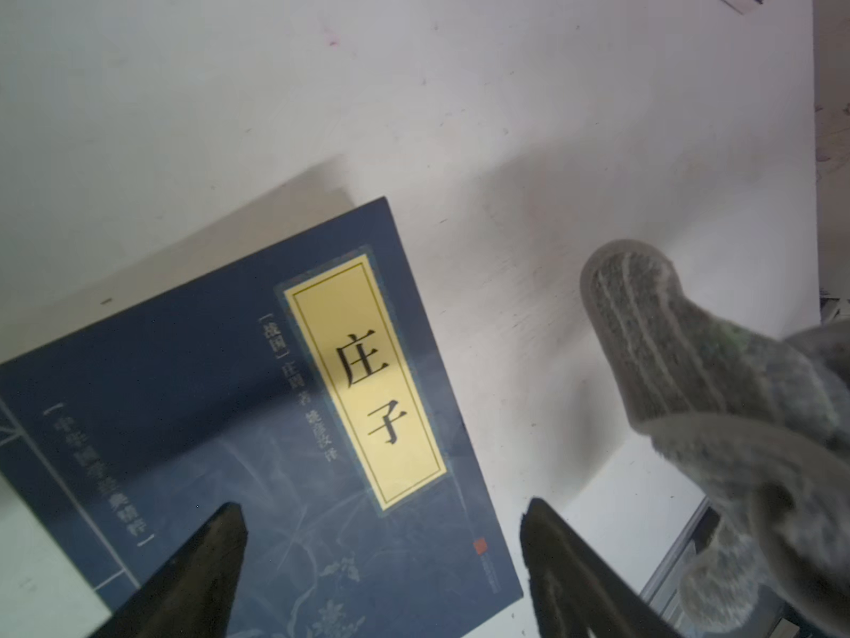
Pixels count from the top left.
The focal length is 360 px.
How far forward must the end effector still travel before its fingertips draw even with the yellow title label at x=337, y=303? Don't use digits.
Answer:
Five centimetres.
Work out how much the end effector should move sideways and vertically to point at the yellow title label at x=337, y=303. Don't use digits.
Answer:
Left two centimetres / up four centimetres.
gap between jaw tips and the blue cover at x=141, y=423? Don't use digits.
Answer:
Seven centimetres.
